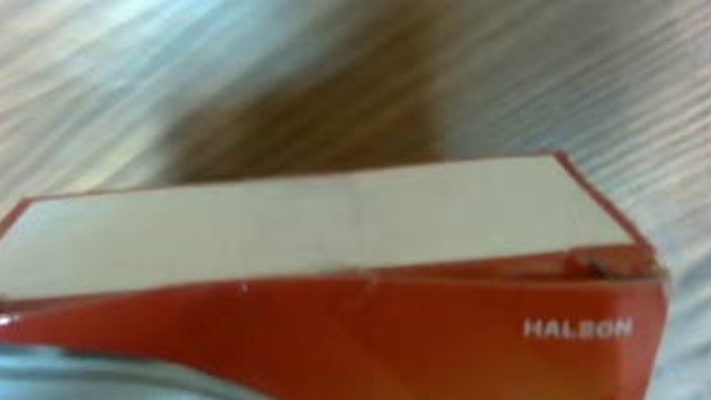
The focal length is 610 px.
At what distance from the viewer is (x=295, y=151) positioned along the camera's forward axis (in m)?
0.117

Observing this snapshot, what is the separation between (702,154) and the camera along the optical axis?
11.7 centimetres

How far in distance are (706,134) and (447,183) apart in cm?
6.5

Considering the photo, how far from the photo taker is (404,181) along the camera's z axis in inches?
3.19

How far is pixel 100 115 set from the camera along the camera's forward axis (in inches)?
4.50

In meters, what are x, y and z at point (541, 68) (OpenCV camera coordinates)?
(0.033, -0.023, 0.111)

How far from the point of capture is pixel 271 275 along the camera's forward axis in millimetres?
59

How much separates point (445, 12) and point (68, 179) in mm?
79

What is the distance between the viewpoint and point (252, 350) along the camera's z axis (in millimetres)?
59

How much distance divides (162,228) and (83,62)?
2.13 inches

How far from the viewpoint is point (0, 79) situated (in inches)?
4.39

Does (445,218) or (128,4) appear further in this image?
(128,4)

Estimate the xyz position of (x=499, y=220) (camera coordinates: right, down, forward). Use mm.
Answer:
(16, 2, 68)

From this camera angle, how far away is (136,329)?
5.8 cm

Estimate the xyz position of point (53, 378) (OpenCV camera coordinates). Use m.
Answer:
(-0.030, 0.018, 0.059)

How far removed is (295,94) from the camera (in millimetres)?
113

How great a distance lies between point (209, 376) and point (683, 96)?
98 millimetres

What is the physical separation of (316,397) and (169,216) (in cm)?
3.1

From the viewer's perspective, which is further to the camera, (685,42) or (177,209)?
(685,42)

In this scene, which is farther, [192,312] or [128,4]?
[128,4]
